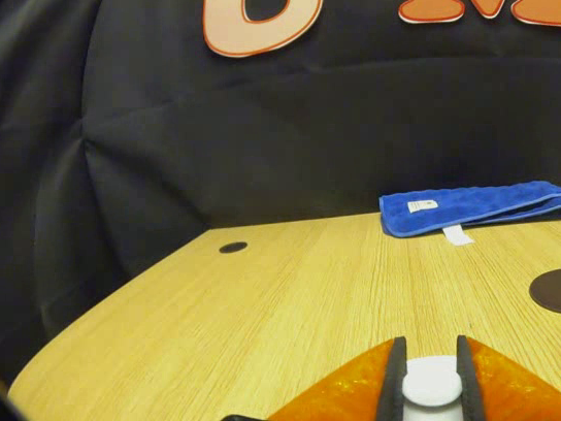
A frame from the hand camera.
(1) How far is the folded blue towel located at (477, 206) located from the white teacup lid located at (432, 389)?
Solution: The straight-line distance between the folded blue towel located at (477, 206) and the white teacup lid located at (432, 389) is 48.7 cm.
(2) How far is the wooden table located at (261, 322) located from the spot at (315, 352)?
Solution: The straight-line distance between the wooden table located at (261, 322) and the spot at (315, 352) is 9.3 cm.
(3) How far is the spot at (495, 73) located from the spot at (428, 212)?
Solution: The straight-line distance between the spot at (495, 73) and the spot at (428, 212) is 31.5 cm.
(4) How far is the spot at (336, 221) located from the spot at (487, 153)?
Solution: The straight-line distance between the spot at (336, 221) and the spot at (487, 153) is 33.7 cm.
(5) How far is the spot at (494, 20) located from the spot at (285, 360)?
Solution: The straight-line distance between the spot at (494, 20) and the spot at (285, 360) is 65.3 cm.
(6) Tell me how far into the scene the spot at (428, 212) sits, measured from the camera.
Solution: The spot at (428, 212) has a depth from the camera of 53.3 cm.
